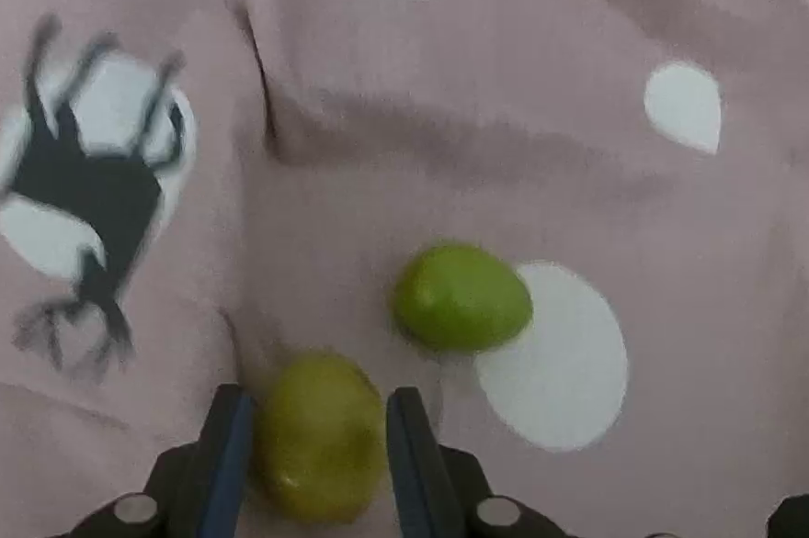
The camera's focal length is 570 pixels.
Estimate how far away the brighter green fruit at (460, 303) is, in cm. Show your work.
Real span ≈ 3.5 cm
Opposite edges: (431, 351), (492, 254)
Span in the image = √((492 − 431)² + (351 − 254)²) = 115 px
Depth = focal length × real span ÷ span in the image = 570 × 3.5 ÷ 115 = 17.3 cm
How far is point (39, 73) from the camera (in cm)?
15.4
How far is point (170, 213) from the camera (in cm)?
15.1
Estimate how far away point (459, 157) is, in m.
0.195
